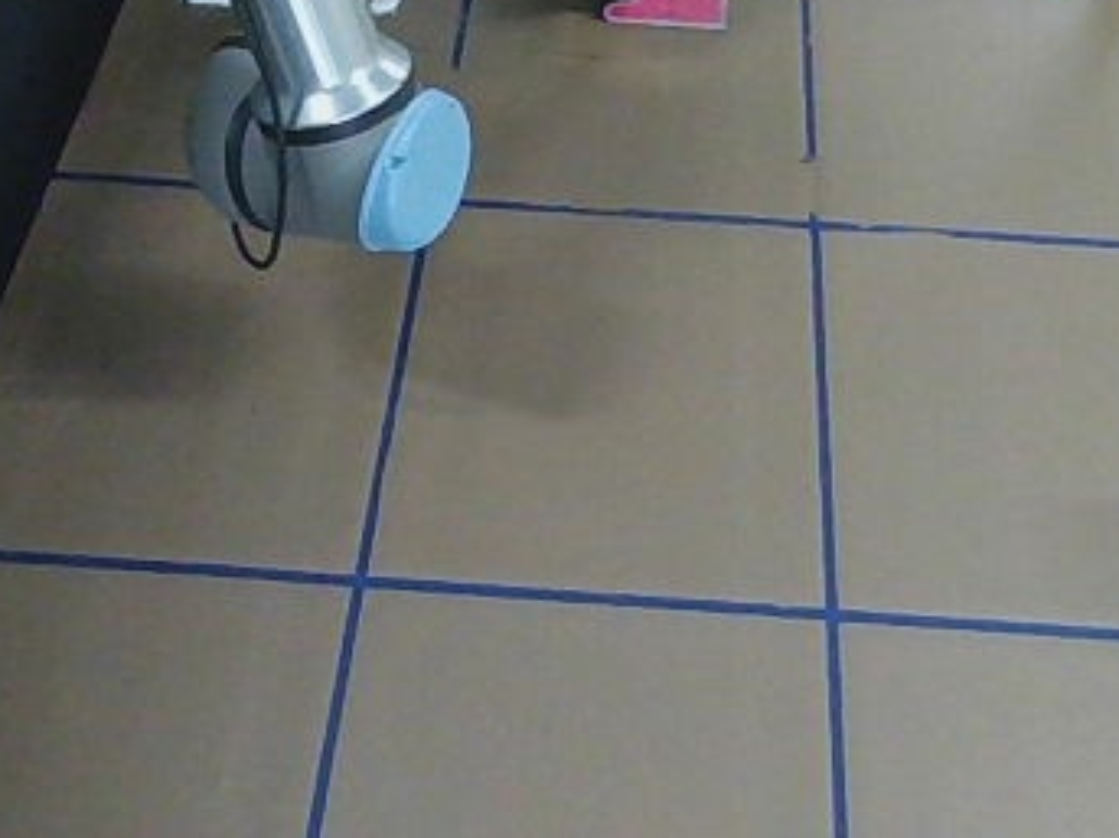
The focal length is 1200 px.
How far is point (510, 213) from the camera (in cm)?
124.1
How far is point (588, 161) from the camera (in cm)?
128.0
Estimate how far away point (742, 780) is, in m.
0.932
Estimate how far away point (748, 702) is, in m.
0.965
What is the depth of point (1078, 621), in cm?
100.5
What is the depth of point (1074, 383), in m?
1.128
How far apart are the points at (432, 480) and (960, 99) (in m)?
0.715
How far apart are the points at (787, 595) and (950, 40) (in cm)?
69.8
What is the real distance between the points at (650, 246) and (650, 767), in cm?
49.5
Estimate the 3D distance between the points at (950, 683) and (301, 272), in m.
0.701
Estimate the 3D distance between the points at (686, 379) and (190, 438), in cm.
45.9
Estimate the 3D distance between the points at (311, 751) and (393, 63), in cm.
54.0
